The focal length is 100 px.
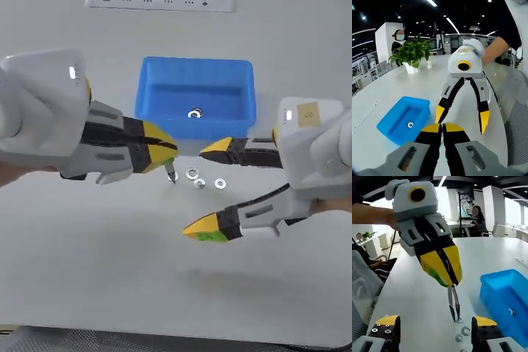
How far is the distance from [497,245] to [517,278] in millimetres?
426

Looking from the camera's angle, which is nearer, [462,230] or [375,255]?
[462,230]

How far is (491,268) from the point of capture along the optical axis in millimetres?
312

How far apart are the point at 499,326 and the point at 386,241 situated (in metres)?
4.279

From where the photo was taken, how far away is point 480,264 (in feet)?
1.118

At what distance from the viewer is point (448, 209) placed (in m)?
3.698

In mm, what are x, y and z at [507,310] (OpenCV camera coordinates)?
(105, 67, 109)

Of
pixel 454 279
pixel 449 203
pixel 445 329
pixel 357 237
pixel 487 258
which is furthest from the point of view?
pixel 449 203

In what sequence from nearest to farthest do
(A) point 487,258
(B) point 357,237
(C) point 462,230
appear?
(A) point 487,258, (C) point 462,230, (B) point 357,237

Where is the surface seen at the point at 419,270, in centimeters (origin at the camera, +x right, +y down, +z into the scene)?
(-7.4, 2.3, 33.7)

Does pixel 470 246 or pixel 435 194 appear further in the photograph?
pixel 470 246

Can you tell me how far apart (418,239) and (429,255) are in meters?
0.031

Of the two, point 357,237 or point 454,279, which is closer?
point 454,279

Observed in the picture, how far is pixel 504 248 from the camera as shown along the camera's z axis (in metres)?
0.510

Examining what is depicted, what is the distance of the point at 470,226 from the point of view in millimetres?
2108

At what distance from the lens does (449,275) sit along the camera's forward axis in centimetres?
11.2

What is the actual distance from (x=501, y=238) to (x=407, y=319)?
954mm

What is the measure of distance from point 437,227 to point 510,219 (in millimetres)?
5202

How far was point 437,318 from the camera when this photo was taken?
0.543 feet

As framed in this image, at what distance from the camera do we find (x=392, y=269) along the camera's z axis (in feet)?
1.188

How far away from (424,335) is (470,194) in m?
1.997

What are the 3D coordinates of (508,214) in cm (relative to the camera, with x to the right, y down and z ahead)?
(322.0, -245.2, 327.9)

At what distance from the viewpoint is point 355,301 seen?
167 mm
